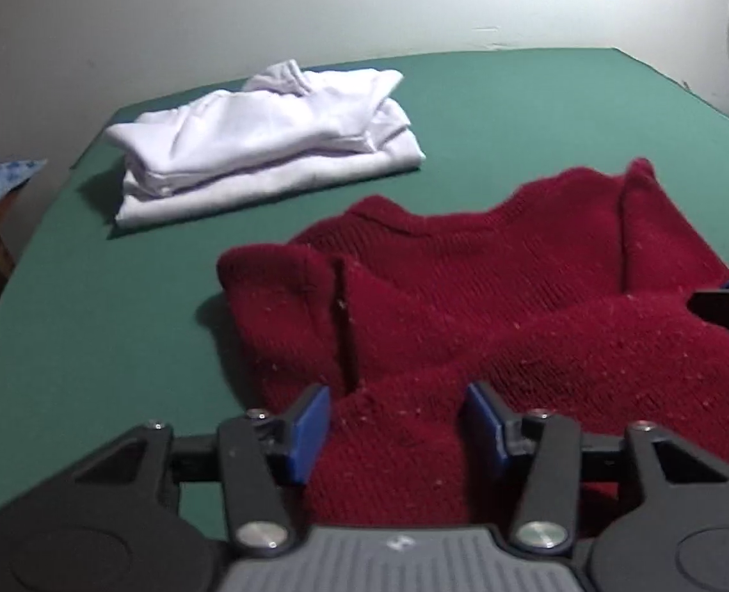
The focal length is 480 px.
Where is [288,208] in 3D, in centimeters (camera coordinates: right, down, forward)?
(-5.4, -6.1, 33.4)

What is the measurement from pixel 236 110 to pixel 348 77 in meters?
0.104

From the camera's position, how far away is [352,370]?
20.2 centimetres

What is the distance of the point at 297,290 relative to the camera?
241 mm

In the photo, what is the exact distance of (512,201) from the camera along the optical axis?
300 mm

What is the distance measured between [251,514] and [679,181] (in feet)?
1.309

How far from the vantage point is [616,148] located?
0.370 meters

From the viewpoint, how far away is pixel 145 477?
7.6 cm

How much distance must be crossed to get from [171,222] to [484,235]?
0.734 ft

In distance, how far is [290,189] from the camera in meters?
0.340

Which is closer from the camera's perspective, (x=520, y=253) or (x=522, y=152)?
(x=520, y=253)

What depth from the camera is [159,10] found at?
49.7cm

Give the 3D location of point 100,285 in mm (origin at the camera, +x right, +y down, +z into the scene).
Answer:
(-181, -6, 291)

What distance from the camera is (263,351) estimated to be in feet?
0.715

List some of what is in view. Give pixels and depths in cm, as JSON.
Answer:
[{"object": "dark red knitted sweater", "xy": [518, 290], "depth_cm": 25.0}, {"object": "green table", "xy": [102, 315], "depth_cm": 26.9}]

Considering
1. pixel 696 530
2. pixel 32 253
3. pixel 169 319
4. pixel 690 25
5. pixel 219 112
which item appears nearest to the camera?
pixel 696 530

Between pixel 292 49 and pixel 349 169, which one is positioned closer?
pixel 349 169

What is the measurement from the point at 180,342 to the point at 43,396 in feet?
0.308
